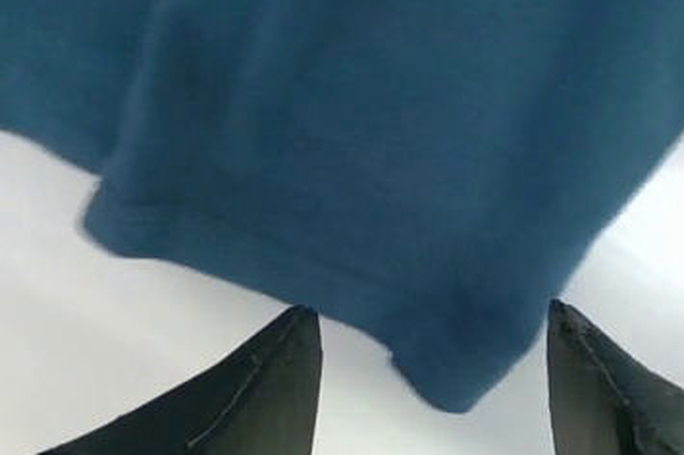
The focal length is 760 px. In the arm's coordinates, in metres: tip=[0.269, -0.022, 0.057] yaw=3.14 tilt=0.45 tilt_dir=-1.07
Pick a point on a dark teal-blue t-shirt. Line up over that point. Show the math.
Dark teal-blue t-shirt: pixel (380, 16)
Where the gripper would land: (467, 240)
Gap right in the picture ≈ -0.019 m
Gap up in the picture ≈ 0.052 m
Picture right, in the arm's axes = (cos(yaw), sin(yaw)) = (cos(3.14), sin(3.14)) = (-1.000, 0.002)
Picture up, in the arm's axes = (-sin(yaw), cos(yaw)) = (-0.002, -1.000)
Move = gap right · picture right + gap up · picture up = -0.019 · (-1.000, 0.002) + 0.052 · (-0.002, -1.000) = (0.019, -0.052) m
Target = tip + move = (0.269, -0.022) + (0.019, -0.052) = (0.288, -0.074) m
Distance to move = √(0.019² + (-0.052)²) = 0.055 m
Lined up to begin with (within 0.02 m)? 0.055 ≥ 0.02, so no
